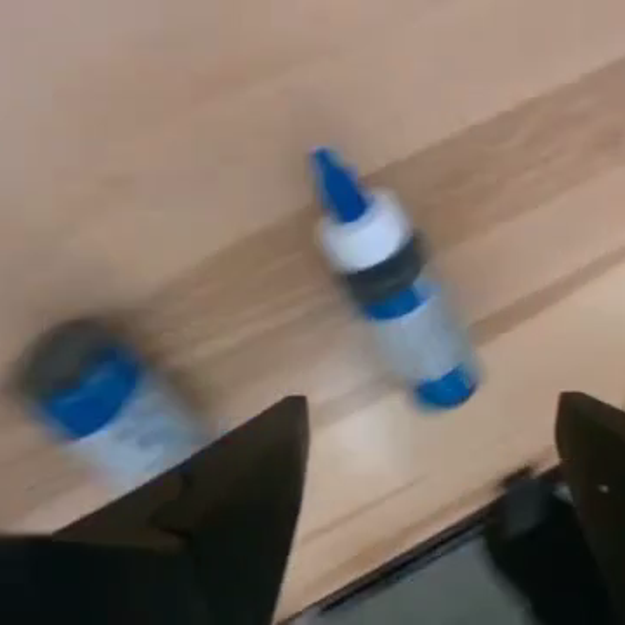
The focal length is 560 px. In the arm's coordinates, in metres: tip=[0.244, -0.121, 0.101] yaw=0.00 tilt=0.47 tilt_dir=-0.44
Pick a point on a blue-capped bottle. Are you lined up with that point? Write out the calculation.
Blue-capped bottle: pixel (368, 235)
Spot straight below the gripper: (280, 218)
Offset right in the image ≈ 0.021 m
Offset up in the image ≈ 0.001 m
Image right, in the arm's axes = (cos(yaw), sin(yaw)) = (cos(0.00), sin(0.00)) = (1.000, 0.000)
Image up, in the arm's axes = (-sin(yaw), cos(yaw)) = (0.000, 1.000)
Move = offset right · image right + offset up · image up = 0.021 · (1.000, 0.000) + 0.001 · (0.000, 1.000) = (0.021, 0.001) m
Target = tip + move = (0.244, -0.121) + (0.021, 0.001) = (0.265, -0.120) m
Length of the move = √(0.021² + 0.001²) = 0.021 m
Lined up (within 0.02 m)? 0.021 ≥ 0.02, so no
